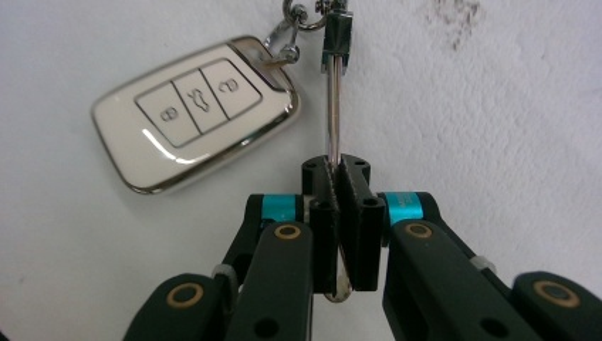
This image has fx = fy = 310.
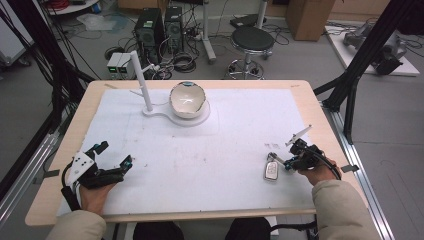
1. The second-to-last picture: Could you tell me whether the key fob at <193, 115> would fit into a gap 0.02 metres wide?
no
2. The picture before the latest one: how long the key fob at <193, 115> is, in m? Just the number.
0.072
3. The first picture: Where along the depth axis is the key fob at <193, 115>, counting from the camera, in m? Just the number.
0.114
